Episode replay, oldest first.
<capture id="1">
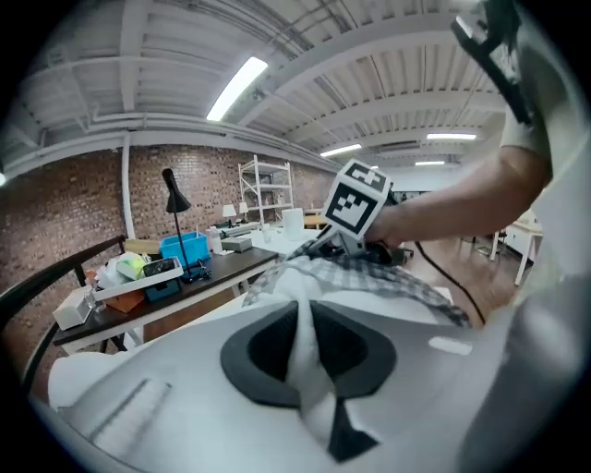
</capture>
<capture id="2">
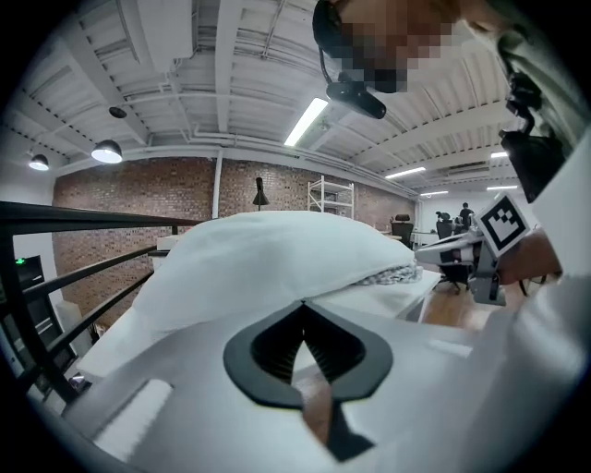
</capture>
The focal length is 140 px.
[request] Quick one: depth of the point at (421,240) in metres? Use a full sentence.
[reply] The point at (421,240) has a depth from the camera of 4.48 meters.
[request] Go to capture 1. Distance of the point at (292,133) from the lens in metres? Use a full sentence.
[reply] The point at (292,133) lies at roughly 3.16 meters from the camera.
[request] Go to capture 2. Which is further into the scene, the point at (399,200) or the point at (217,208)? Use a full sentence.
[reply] As for the point at (399,200) and the point at (217,208), the farther away is the point at (399,200).
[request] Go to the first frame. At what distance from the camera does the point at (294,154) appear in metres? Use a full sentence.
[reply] Seen from the camera, the point at (294,154) lies at a depth of 3.96 meters.
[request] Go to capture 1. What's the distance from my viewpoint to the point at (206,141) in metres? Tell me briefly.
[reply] The point at (206,141) sits 2.11 meters from the camera.
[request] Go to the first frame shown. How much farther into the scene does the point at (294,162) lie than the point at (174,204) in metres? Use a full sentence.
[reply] From the viewpoint, the point at (294,162) is farther than the point at (174,204) by approximately 3.52 meters.
